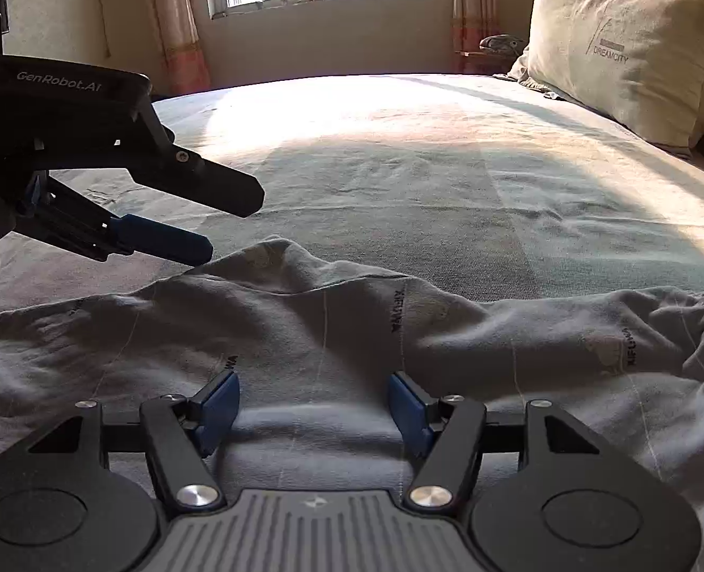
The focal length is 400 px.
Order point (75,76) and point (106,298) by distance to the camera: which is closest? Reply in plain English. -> Looking at point (75,76) and point (106,298), the camera sits closer to point (75,76).
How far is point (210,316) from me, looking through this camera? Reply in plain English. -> The z-distance from the camera to point (210,316) is 186 millimetres.
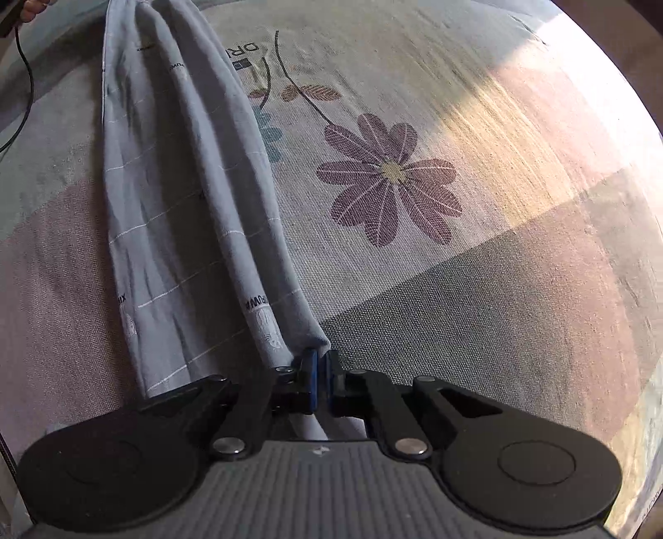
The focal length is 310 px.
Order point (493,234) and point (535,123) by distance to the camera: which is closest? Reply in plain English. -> Looking at point (493,234) and point (535,123), the camera sits closer to point (493,234).
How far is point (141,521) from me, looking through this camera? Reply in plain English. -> The z-distance from the camera to point (141,521) is 33 millimetres.
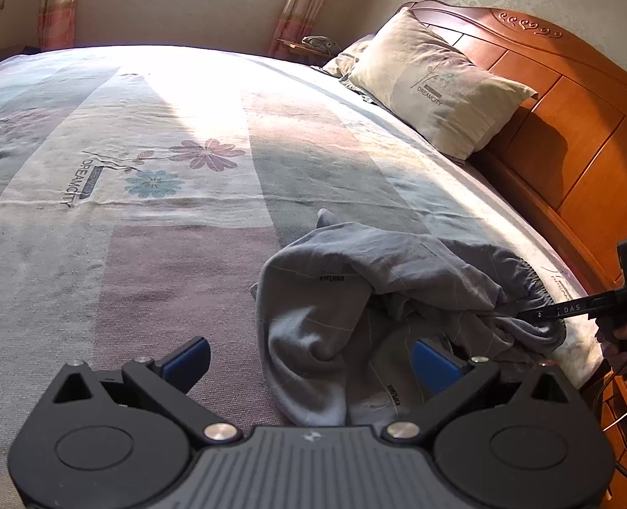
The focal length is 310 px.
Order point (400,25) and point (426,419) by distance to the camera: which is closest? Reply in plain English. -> Looking at point (400,25) and point (426,419), the camera sits closer to point (426,419).
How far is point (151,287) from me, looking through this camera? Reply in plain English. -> The z-distance from the camera to point (151,287) is 234 millimetres.
